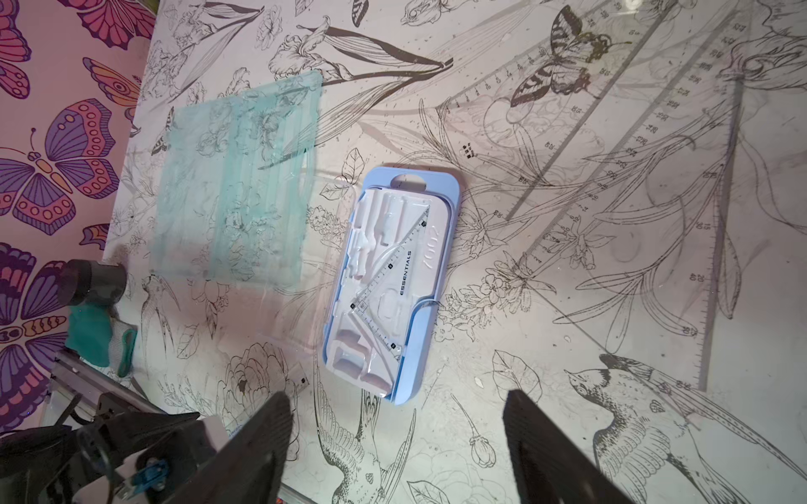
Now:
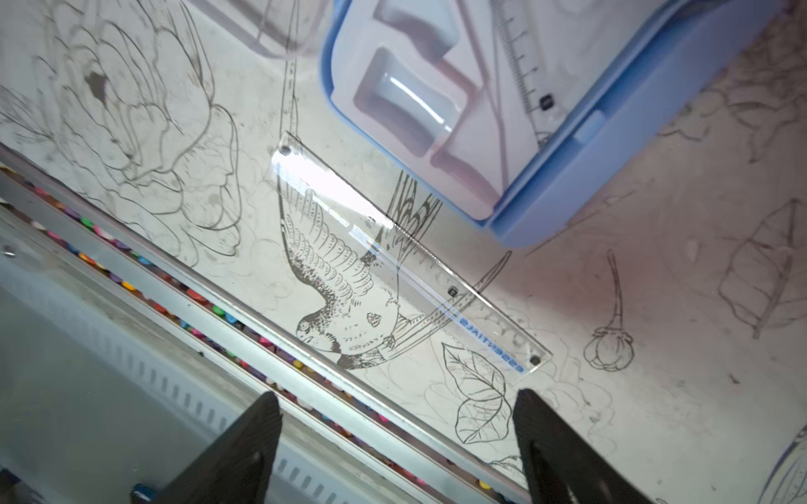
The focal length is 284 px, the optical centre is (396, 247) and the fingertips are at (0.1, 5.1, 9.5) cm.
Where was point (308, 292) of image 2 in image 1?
[334, 471]
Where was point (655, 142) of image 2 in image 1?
[439, 344]
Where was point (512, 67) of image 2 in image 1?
[378, 339]
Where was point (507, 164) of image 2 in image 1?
[390, 371]
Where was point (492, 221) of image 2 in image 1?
[392, 397]
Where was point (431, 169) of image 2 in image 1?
[362, 382]
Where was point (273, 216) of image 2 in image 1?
[313, 427]
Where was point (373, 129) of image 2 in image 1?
[340, 373]
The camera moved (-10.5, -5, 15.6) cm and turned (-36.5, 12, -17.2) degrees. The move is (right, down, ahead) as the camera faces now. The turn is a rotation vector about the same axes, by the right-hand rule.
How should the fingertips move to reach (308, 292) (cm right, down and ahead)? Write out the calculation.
Same point in image 1: (334, 471)
Lens distortion: small, but non-square pixels can throw off triangulation
Estimated depth ≈ 16.0 cm
Right of the camera = (x - centre x) * depth / focal length = (308 - 396) * 16.0 / 284 = -5.0 cm
Down from the camera = (y - centre y) * depth / focal length = (292 - 247) * 16.0 / 284 = 2.5 cm
Offset = (right, down, depth) - fingertips = (-5.0, 2.5, 16.0) - (0.1, 5.1, 9.5) = (-5.1, -2.6, 6.5) cm
Between the fingers? no
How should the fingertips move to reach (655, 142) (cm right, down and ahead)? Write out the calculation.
Same point in image 1: (439, 344)
Lens distortion: small
Without the rotation = (439, 344) rotated by (36.5, -12, 17.2) degrees = (376, 158)
Disparity in x = 376 - 655 = -279 px
Pixels from centre = 376 - 396 = -20 px
Depth = (focal length * move right - pixels from centre * move ahead) / disparity = (284 * (-10.5) - (-20) * 15.6) / (-279) = (-2982 - (-312)) / (-279) = -2670 / (-279) = 9.6 cm
Right of the camera ≈ 8.8 cm
Down from the camera ≈ -3.3 cm
Offset = (right, down, depth) - fingertips = (8.8, -3.3, 9.6) - (0.1, 5.1, 9.5) = (8.7, -8.4, 0.1) cm
Between the fingers? no
